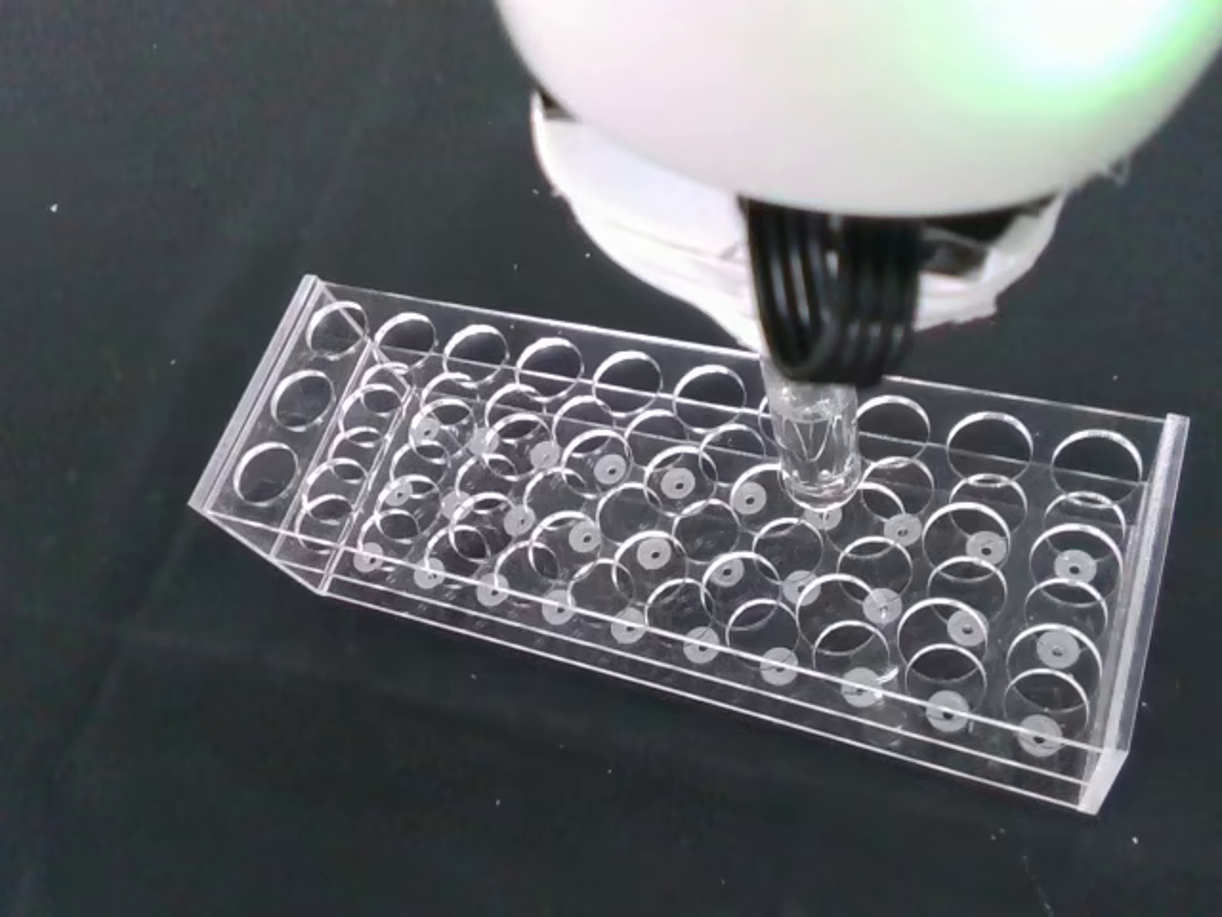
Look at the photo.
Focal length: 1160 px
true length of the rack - 23.8 cm.
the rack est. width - 10.1 cm.
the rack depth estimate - 33.2 cm.
